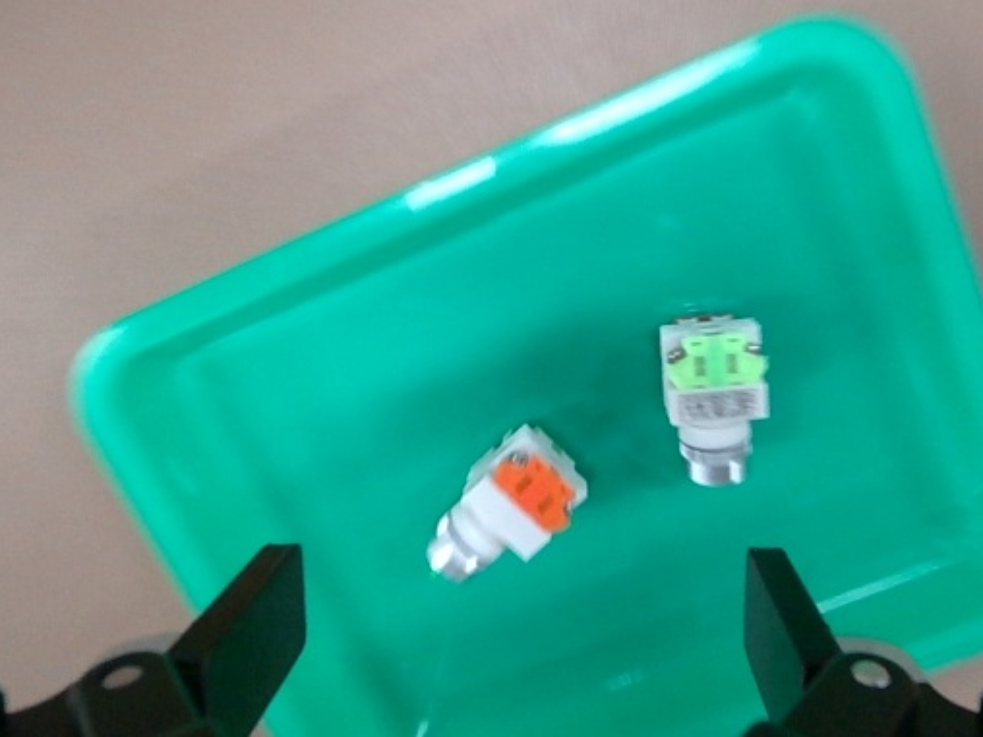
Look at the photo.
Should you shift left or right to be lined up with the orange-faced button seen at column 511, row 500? left
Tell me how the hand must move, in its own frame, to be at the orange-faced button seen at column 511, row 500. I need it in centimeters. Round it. left: 1, down: 3, forward: 12
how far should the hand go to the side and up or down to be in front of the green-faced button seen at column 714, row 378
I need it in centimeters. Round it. right: 6, up: 2
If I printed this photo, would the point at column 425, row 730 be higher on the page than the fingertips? no
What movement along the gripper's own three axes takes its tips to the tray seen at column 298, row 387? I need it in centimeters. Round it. left: 10, up: 1, forward: 15
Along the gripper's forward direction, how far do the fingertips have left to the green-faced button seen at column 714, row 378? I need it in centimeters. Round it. 12
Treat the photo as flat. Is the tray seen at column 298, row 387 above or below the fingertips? above
